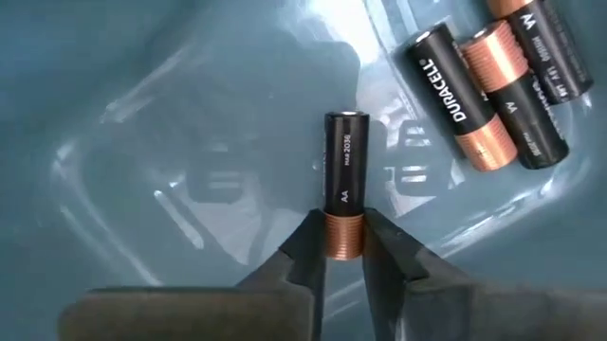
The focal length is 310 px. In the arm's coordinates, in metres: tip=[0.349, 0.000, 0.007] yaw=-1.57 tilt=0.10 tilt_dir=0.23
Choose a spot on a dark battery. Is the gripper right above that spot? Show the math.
Dark battery: at (345, 180)
Going straight down, the gripper lands at: (338, 226)
Gap right in the image ≈ 0.001 m
Gap up in the image ≈ 0.020 m
Image right, in the arm's axes = (cos(yaw), sin(yaw)) = (cos(-1.57), sin(-1.57)) = (0.001, -1.000)
Image up, in the arm's axes = (-sin(yaw), cos(yaw)) = (1.000, 0.001)
Move = gap right * image right + gap up * image up = 0.001 * (0.001, -1.000) + 0.020 * (1.000, 0.001) = (0.020, -0.001) m
Target = tip + move = (0.349, 0.000) + (0.020, -0.001) = (0.369, -0.001) m
Length of the move = sqrt(0.020^2 + (-0.001)^2) = 0.02002 m
Lined up (within 0.02 m)? 0.02002 >= 0.02, so no
